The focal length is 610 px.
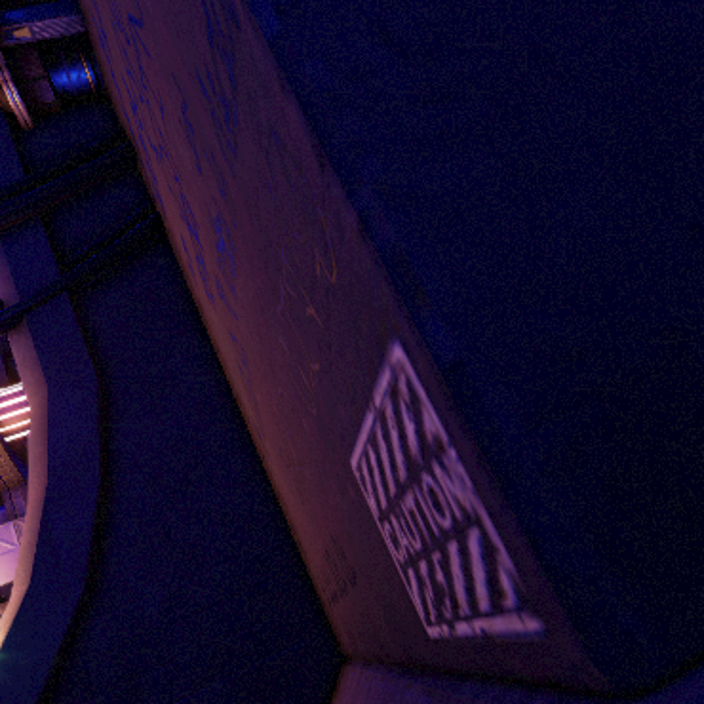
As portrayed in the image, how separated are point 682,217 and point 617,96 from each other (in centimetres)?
32

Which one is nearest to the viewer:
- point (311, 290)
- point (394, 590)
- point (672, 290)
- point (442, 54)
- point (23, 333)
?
point (672, 290)

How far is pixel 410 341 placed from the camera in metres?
1.13

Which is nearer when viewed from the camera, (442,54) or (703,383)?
(703,383)

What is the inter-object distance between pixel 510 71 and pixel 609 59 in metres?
0.24

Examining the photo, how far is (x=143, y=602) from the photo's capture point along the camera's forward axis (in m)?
4.92

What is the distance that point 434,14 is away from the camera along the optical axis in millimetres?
1396

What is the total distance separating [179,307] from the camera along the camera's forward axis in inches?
244

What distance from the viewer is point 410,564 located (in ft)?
5.52

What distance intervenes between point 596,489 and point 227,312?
10.3ft

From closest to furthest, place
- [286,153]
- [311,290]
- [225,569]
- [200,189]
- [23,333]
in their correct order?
[286,153] → [311,290] → [200,189] → [225,569] → [23,333]

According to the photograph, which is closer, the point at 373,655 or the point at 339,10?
the point at 339,10

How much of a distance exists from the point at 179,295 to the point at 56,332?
1.17 m

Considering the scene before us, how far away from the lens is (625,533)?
35.8 inches

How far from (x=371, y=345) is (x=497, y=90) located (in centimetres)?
58

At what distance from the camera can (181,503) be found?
532cm

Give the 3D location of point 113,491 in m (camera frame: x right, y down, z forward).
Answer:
(-2.06, 1.25, 5.32)

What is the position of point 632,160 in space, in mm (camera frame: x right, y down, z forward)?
(577, -382, 1270)

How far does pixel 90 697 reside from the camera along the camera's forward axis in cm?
457

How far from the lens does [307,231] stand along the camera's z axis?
153 centimetres

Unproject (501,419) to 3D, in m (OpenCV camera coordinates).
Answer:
(0.25, 0.11, 0.98)

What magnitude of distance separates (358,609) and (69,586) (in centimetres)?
286

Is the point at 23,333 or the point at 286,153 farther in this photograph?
the point at 23,333
